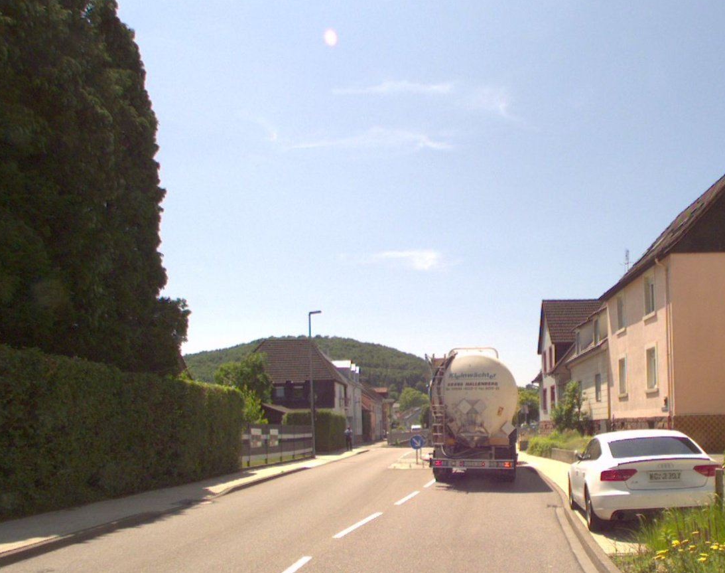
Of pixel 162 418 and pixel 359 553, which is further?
pixel 162 418

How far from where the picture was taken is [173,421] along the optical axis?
57.5 feet

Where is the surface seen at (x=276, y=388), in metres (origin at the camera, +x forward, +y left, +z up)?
(65.75, 8.40, -10.27)

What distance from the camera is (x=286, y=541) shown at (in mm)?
8612

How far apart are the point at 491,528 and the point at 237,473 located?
47.0 ft

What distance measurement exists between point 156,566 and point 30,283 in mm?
7563

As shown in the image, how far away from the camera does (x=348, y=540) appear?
8.61 metres

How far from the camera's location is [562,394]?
41.8 metres

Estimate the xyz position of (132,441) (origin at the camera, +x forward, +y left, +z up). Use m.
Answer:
(14.88, 5.11, -3.50)

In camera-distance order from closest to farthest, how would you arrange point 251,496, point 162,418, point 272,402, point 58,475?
point 58,475
point 251,496
point 162,418
point 272,402

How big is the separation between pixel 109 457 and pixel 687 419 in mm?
18012

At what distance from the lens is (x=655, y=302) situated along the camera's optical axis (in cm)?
2350

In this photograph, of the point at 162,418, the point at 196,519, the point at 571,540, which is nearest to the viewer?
the point at 571,540

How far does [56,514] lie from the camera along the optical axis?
11375 mm

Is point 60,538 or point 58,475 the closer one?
point 60,538

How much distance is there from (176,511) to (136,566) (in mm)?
5112

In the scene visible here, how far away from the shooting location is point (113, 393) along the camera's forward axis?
14.2 meters

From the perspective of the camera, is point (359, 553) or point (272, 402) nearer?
point (359, 553)

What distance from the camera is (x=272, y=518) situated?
11.0 meters

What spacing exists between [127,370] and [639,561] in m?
14.5

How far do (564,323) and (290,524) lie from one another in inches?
1523

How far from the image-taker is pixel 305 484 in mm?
18644

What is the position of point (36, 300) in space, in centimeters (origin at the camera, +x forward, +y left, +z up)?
(1300, 594, -39)
